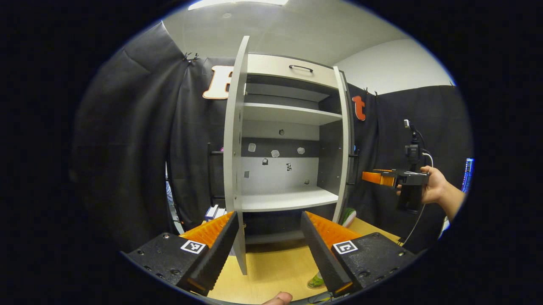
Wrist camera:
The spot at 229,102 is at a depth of 205 millimetres.
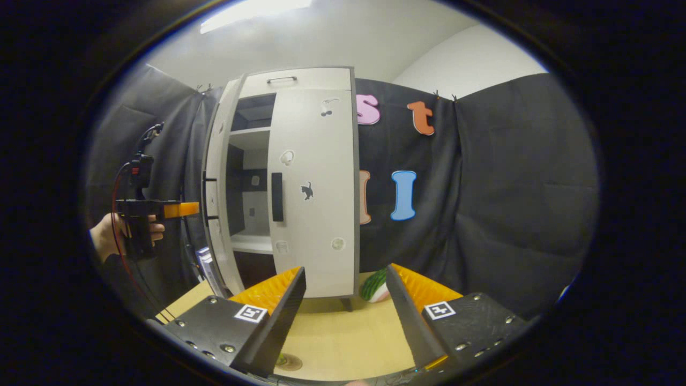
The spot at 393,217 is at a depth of 880 millimetres.
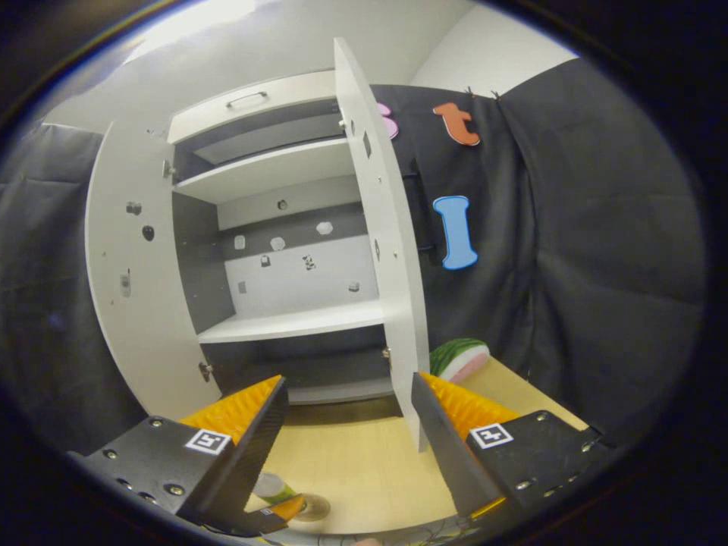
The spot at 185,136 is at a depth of 411 millimetres.
